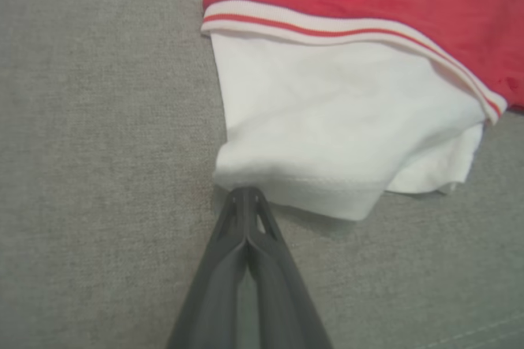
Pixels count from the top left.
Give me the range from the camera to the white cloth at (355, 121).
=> ~10.5 cm
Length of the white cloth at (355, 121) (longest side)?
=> ~11.4 cm
